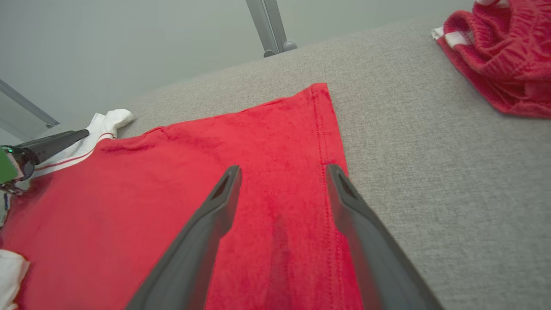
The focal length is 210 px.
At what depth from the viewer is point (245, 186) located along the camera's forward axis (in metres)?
0.17

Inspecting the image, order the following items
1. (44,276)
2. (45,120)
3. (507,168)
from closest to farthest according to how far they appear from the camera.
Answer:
(507,168) → (44,276) → (45,120)

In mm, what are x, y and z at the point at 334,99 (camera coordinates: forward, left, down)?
(201, -57, -51)

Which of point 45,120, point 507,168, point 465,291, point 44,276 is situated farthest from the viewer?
point 45,120

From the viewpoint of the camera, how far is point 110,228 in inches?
7.33

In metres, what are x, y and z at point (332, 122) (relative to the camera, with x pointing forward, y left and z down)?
(0.180, -0.049, -0.027)

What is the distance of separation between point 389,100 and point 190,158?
0.625ft

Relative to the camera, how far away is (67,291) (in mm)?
164

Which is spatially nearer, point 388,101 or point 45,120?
point 388,101

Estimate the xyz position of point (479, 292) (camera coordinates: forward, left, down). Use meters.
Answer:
(0.096, -0.099, 0.067)

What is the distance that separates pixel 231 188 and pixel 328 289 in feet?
0.26

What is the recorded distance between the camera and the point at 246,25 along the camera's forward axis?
1.882ft

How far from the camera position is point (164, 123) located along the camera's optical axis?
10.67 inches

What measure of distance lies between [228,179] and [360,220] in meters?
0.06

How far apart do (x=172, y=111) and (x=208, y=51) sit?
42.8 cm

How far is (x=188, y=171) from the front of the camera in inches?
7.80

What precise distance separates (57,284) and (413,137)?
1.034 ft

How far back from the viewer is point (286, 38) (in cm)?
59.8

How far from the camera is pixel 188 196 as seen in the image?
179 millimetres

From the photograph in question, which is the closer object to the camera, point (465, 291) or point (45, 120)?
point (465, 291)

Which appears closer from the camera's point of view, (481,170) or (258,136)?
(481,170)

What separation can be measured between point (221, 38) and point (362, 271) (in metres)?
0.67

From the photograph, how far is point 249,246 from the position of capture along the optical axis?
0.14 m
